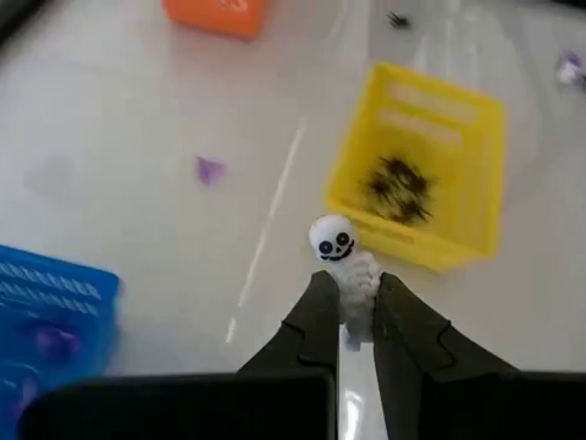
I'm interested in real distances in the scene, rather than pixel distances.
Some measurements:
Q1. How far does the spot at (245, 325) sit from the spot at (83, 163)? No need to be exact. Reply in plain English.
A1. Around 18 cm.

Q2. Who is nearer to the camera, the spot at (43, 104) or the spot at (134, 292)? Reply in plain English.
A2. Looks like the spot at (134, 292).

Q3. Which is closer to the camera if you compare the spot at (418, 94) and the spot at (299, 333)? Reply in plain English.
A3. The spot at (299, 333) is closer.

